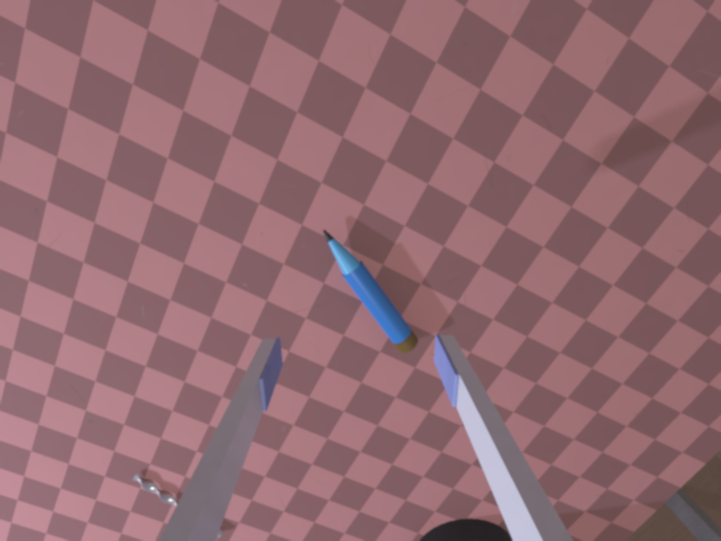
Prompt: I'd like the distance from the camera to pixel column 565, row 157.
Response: 19.6 cm.

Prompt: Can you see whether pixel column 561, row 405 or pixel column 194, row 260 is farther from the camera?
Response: The farther one is pixel column 561, row 405.

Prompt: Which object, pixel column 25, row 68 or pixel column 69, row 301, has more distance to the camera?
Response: My answer is pixel column 69, row 301.

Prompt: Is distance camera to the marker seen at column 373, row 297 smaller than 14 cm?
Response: No

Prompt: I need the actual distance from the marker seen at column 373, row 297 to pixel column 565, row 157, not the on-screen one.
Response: Roughly 13.8 cm in a straight line.

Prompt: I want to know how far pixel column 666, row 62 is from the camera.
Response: Depth: 18.1 cm.

